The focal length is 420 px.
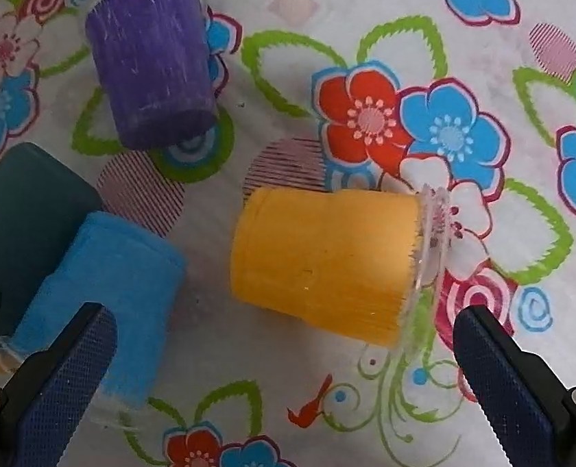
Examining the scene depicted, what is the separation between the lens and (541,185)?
229 millimetres

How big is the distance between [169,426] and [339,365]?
9.5 centimetres

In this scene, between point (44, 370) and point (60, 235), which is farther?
point (60, 235)

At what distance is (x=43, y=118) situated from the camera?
23.8 centimetres

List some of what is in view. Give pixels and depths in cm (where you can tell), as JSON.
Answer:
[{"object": "blue cup", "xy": [110, 304]}, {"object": "orange cup", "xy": [329, 263], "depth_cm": 15.9}]

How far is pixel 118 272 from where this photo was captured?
0.531 ft

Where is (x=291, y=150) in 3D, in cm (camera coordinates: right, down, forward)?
(0.2, -4.6, 23.3)

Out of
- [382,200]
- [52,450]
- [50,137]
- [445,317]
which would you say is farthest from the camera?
[50,137]

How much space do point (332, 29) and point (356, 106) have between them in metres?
0.060

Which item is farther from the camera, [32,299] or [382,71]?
[382,71]

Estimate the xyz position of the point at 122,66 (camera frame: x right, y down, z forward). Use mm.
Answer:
(-81, -80, 181)

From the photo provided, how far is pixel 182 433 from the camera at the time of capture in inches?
7.90

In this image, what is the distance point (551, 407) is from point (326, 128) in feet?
0.640

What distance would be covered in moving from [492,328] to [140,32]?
191 millimetres

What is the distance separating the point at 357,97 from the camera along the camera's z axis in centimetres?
23.9

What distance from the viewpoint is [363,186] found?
9.00 inches

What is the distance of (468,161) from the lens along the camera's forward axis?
0.232 m

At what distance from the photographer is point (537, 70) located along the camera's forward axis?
248 millimetres
